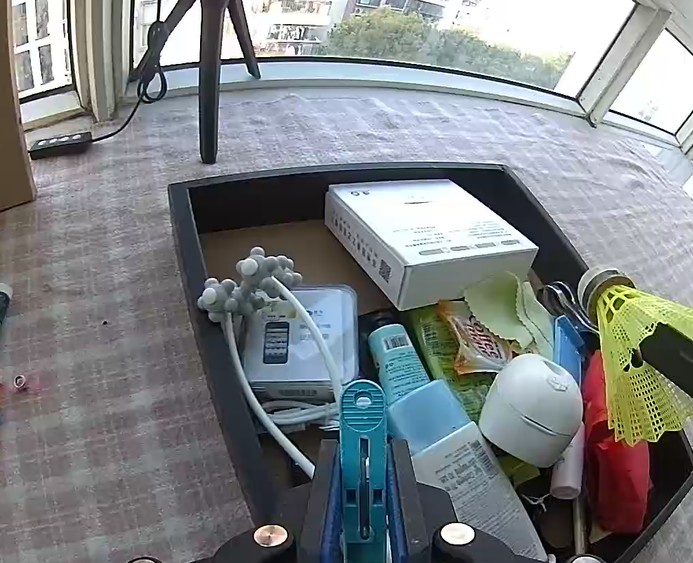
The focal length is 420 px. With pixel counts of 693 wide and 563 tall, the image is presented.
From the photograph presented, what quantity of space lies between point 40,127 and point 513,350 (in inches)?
20.05

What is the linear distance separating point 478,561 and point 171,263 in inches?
11.12

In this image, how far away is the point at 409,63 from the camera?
0.576 m

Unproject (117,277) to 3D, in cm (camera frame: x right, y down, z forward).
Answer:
(-16.4, -0.8, 27.2)

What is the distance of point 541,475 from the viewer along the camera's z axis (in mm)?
224

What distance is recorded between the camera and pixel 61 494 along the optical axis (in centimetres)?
17.6

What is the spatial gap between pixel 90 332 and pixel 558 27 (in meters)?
0.816

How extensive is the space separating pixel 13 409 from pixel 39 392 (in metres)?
0.023

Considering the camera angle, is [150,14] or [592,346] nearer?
[592,346]

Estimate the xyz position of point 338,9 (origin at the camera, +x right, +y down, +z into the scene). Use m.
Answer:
(-0.014, -0.356, 0.468)

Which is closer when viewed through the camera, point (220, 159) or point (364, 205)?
point (364, 205)

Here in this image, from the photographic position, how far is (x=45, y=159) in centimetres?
33.0

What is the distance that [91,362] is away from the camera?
0.229 m

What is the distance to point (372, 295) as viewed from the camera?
30.8 cm

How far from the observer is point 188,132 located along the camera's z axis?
0.389 m

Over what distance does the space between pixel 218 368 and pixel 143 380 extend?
7.1 cm

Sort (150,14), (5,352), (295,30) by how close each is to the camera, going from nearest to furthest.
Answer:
(5,352)
(150,14)
(295,30)

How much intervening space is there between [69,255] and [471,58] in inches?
24.69

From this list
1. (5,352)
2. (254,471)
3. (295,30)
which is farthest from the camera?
(295,30)

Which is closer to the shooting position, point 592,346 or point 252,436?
point 252,436

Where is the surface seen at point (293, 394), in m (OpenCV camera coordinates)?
(-0.030, 0.061, 0.224)

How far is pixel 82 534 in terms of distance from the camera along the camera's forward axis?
0.167 m

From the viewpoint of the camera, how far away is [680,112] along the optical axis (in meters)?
0.964
